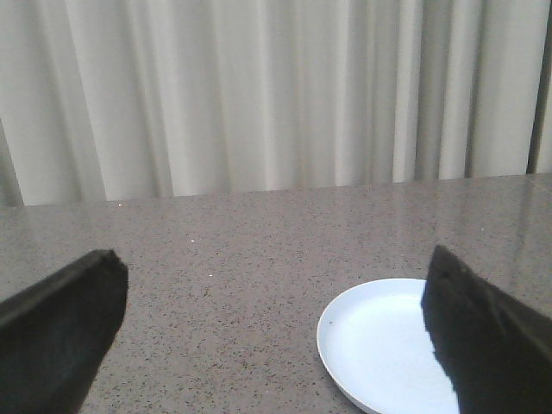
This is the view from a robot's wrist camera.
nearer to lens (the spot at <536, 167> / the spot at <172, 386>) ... The spot at <172, 386>.
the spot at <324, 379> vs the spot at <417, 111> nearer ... The spot at <324, 379>.
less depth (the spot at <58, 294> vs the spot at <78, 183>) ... The spot at <58, 294>.
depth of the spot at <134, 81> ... 0.75 m.
